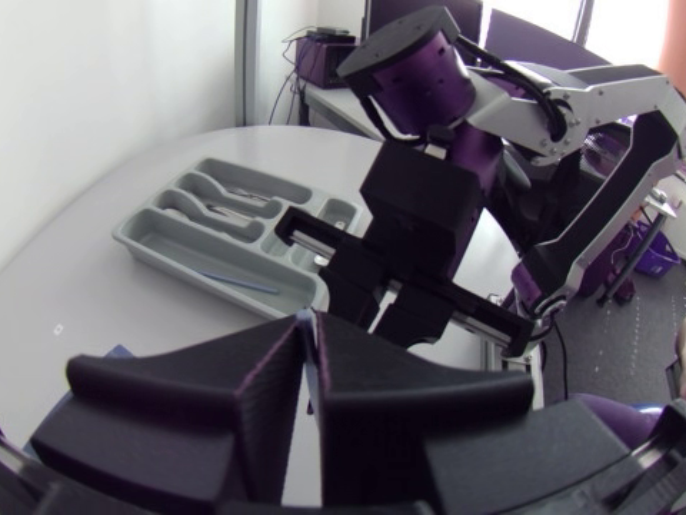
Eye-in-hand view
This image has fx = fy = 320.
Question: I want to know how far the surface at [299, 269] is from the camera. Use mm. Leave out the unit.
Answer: 463

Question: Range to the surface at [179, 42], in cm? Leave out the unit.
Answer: 72.5

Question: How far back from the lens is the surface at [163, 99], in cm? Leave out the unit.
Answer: 77.8

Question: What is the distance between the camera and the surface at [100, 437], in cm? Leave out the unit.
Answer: 3.2

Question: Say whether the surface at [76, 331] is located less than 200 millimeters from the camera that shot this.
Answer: no

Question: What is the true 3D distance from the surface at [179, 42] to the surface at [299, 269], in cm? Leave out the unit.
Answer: 82.8

